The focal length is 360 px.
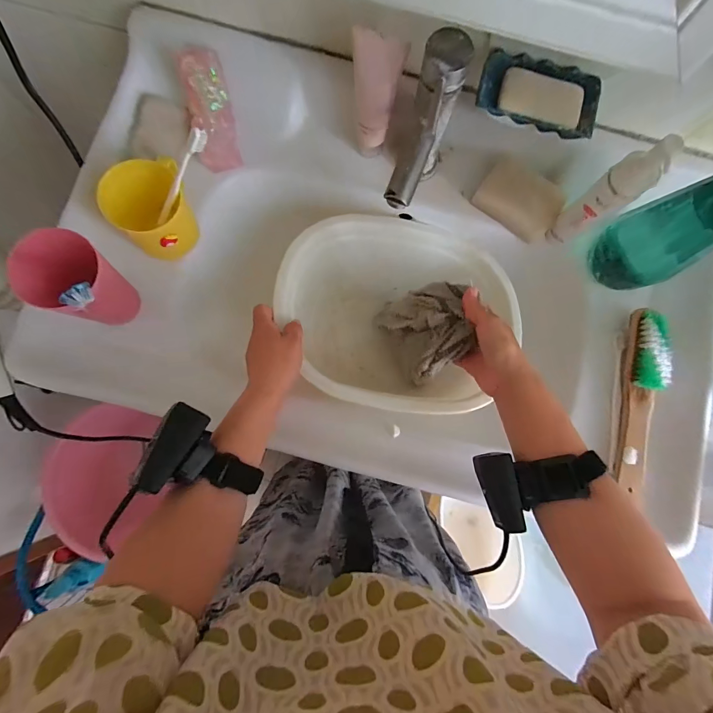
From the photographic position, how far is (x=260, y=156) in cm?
50.4

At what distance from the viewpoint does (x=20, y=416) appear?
517 mm

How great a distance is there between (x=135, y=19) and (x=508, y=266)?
1.898ft

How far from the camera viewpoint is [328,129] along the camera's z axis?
1.630 ft

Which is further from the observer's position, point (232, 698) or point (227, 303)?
point (227, 303)

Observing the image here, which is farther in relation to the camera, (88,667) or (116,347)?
(116,347)

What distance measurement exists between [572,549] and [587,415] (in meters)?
0.217

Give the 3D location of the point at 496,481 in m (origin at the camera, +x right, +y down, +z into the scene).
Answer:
(0.132, 0.118, 0.343)

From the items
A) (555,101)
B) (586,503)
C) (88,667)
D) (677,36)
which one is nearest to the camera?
(88,667)

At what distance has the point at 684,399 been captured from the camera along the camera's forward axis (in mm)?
442

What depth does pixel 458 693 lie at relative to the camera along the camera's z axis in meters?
0.211

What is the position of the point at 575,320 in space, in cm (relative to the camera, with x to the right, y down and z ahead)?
(29.3, -4.9, 48.6)

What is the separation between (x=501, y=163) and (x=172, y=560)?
0.562 metres

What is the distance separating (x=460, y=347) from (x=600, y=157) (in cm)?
31.7

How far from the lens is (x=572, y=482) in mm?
310

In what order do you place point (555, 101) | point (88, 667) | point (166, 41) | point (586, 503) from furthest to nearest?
point (166, 41) → point (555, 101) → point (586, 503) → point (88, 667)

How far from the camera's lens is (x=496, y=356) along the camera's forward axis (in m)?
0.373

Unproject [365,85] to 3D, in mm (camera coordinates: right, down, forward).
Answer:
(10, -299, 401)

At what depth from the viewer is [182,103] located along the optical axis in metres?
0.479

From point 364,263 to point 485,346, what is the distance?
25.1cm

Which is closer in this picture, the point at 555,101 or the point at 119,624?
the point at 119,624

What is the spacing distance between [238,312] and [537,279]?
41.6 cm

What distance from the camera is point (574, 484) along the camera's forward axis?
309 millimetres
